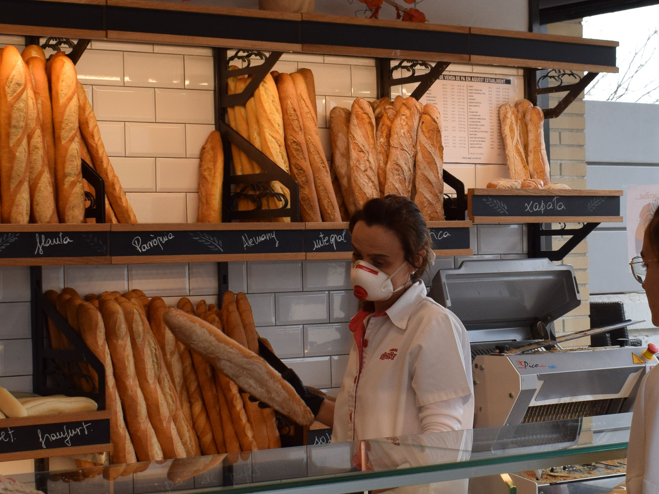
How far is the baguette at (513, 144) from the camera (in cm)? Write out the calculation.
Opposite edges: (514, 102), (513, 179)
Actual span: about 29.1 cm
Span in pixels = sqrt((514 - 513)^2 + (179 - 102)^2) = 77 px
Focal length: about 1270 px
Depth = focal length * actual span / span in pixels = 1270 * 29.1 / 77 = 480.0 cm
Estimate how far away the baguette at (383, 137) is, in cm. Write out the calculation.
Opposite edges: (395, 99), (382, 195)
Actual span: about 33.0 cm
Span in pixels = sqrt((395 - 382)^2 + (195 - 99)^2) = 97 px
Depth = focal length * actual span / span in pixels = 1270 * 33.0 / 97 = 432.1 cm
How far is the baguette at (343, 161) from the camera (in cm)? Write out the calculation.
Opposite edges: (338, 106), (348, 215)
Actual span: about 37.1 cm
Span in pixels = sqrt((348 - 338)^2 + (215 - 106)^2) = 109 px
Depth = focal length * actual span / span in pixels = 1270 * 37.1 / 109 = 432.3 cm
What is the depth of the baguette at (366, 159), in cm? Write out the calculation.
Opposite edges: (356, 98), (365, 202)
Actual span: about 35.2 cm
Span in pixels = sqrt((365 - 356)^2 + (202 - 98)^2) = 104 px
Depth = focal length * actual span / span in pixels = 1270 * 35.2 / 104 = 429.8 cm
